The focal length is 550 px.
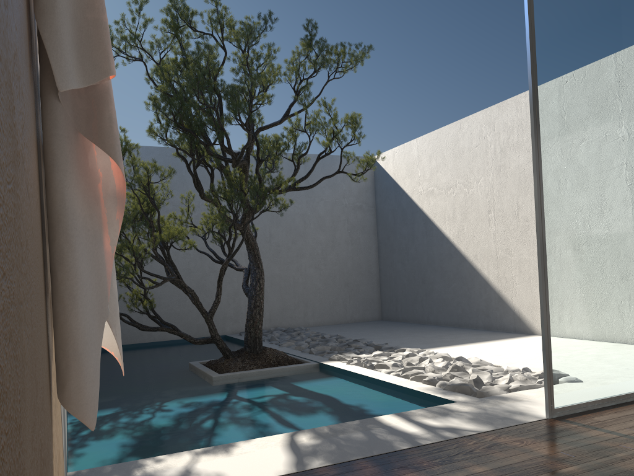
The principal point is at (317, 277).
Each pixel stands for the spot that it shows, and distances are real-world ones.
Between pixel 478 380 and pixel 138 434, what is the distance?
7.22ft

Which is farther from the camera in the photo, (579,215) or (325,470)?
(579,215)

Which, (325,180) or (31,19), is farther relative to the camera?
(325,180)

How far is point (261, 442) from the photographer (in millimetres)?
2702

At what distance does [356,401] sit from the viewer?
3.67 m

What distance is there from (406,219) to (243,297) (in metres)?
2.77

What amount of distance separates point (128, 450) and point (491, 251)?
5.20 m

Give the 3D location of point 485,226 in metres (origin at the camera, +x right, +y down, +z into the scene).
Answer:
(2.12, -0.64, 6.87)

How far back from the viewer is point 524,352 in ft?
16.4

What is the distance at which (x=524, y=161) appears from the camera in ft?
20.5

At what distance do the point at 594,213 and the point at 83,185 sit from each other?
9.00 feet

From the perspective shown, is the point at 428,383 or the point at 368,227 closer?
the point at 428,383

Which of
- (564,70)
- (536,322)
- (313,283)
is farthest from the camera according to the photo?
(313,283)

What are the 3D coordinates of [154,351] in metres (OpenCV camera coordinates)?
(-2.07, 0.94, 6.97)

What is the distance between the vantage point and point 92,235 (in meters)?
1.21

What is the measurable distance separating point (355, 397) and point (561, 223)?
5.74 ft

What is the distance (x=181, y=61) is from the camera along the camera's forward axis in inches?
173

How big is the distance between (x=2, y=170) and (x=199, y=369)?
4.94 m

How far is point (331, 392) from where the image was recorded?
400 centimetres

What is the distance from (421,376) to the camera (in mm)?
3990

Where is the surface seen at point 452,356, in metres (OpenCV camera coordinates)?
(1.25, 0.72, 5.05)

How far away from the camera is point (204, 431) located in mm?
3139

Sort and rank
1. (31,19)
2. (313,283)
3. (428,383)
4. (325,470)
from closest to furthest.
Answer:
1. (31,19)
2. (325,470)
3. (428,383)
4. (313,283)
